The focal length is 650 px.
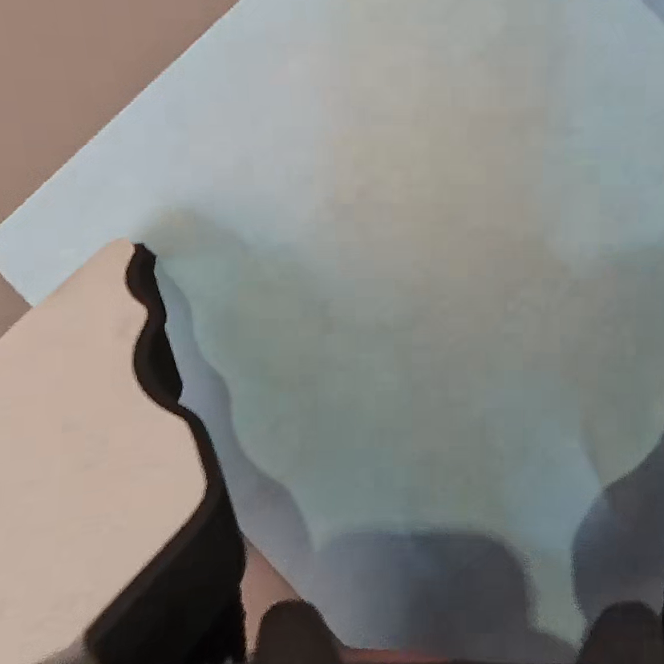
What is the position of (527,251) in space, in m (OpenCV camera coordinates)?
(0.042, -0.017, 0.130)

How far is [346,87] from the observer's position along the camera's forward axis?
136mm

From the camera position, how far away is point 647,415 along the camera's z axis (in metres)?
0.126

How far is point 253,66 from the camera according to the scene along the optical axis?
0.140m

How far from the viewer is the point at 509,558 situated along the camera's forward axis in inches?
5.26

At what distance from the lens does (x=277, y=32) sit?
0.454 feet

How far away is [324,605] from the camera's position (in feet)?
0.467

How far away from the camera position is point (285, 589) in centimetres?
14.4

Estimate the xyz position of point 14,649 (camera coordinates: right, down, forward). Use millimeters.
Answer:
(-26, 27, 67)

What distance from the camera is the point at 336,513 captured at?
0.141m

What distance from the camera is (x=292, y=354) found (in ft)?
0.464
